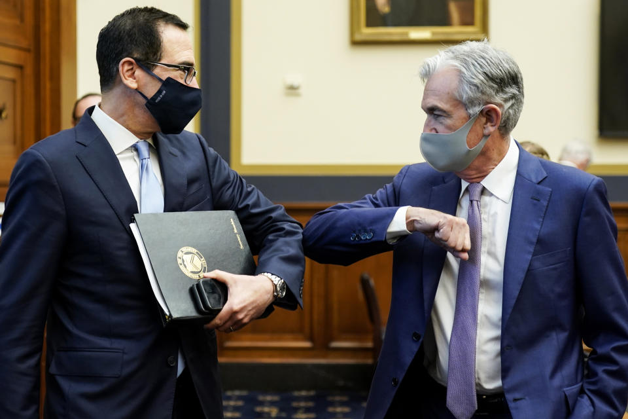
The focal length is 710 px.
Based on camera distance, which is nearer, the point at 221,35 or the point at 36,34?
the point at 36,34

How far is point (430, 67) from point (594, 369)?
91 centimetres

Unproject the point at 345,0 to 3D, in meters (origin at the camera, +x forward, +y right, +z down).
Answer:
(5.65, 0.25, -1.67)

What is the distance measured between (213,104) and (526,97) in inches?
98.3

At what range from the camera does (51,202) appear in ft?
5.62

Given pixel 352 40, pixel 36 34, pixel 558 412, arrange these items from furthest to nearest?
pixel 352 40
pixel 36 34
pixel 558 412

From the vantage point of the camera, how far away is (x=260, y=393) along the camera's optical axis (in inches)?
213

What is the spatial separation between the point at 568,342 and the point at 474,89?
704 mm

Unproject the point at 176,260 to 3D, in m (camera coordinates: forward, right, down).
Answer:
(1.77, -0.34, 0.13)

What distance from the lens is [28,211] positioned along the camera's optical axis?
5.60 ft

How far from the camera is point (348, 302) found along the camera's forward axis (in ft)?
18.3

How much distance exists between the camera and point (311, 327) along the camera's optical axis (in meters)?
5.59

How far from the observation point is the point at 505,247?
1866 mm

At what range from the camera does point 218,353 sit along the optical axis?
5629 millimetres

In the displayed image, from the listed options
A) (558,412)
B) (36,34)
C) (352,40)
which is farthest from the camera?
(352,40)

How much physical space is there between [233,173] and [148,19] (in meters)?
0.53

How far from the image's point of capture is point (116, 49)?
1.89 m

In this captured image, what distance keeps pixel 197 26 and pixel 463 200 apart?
13.6 feet

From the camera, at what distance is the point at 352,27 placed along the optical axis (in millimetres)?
5613

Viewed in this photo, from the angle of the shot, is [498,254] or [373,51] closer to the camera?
[498,254]

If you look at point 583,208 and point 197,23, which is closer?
point 583,208

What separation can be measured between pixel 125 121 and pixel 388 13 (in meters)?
4.07

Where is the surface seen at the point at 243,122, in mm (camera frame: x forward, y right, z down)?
(5723, -573, -700)
